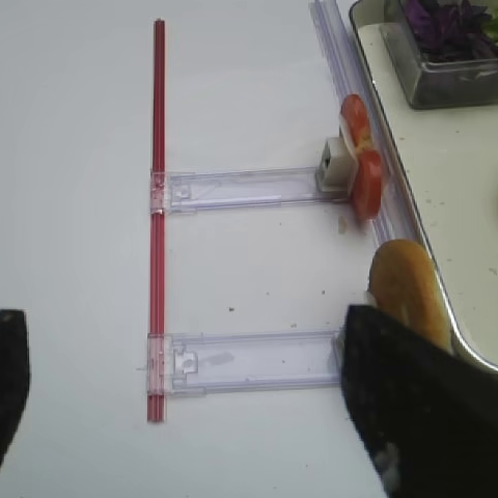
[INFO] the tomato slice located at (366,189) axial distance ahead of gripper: 0.219 m
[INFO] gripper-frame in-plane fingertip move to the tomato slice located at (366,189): right 0.123 m and down 0.031 m
